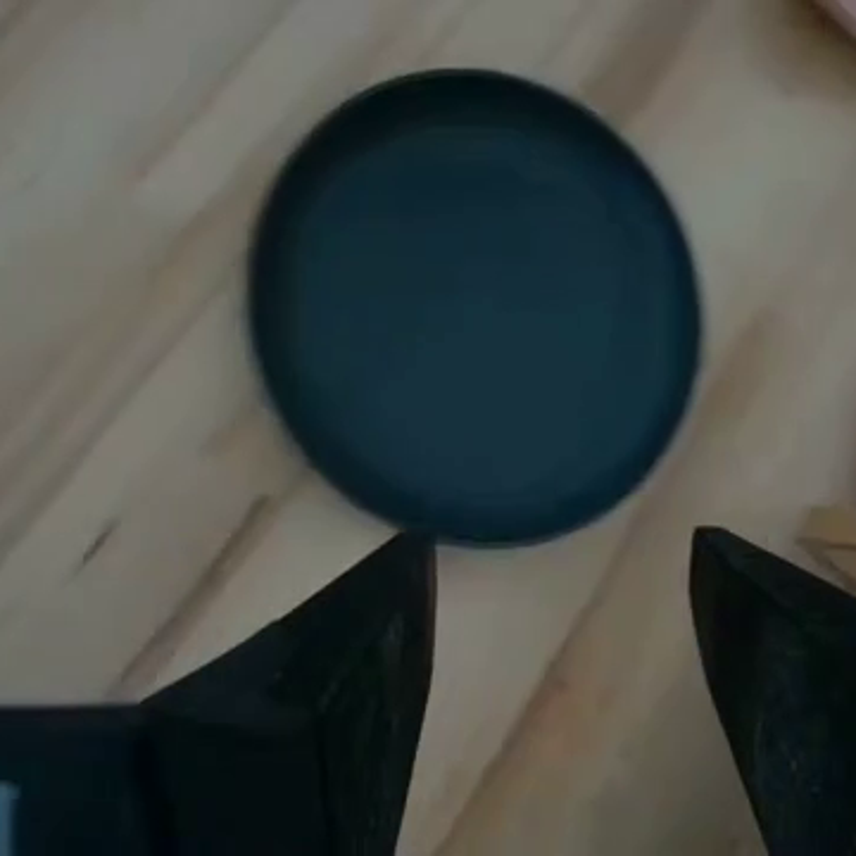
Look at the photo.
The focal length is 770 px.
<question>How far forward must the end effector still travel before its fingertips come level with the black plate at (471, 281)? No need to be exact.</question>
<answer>10 in</answer>
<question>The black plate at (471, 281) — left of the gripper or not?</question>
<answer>yes</answer>
